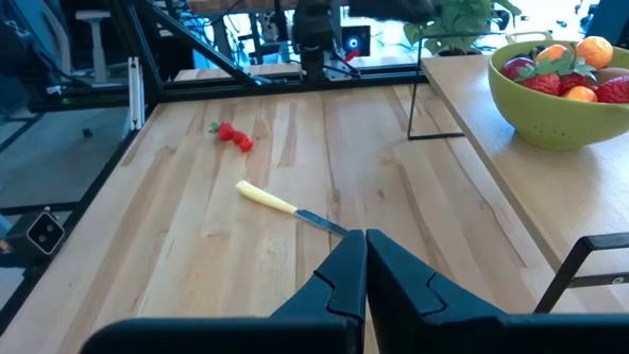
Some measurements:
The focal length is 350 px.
how far is the knife located at (253, 192) off the gripper centerline, left or right, in metres? Number only. Positive means right.
=> -0.137
Move the jaws to point at the orange fruit located at (593, 48): how far each way, in metres? Number only. Positive means right and up.
=> (0.207, 0.067)
Sideways adjustment for the lime-green bowl located at (563, 123), in metres? Number only. Count right as positive.
=> 0.180
How much do I need to move up or down, in my own frame, to center the gripper on the lime-green bowl located at (563, 123), in metres? Number only. Positive means up.
=> 0.007
In the approach direction, what's the distance between the fingertips and the orange fruit located at (593, 48), in metres? Number only.
=> 0.220
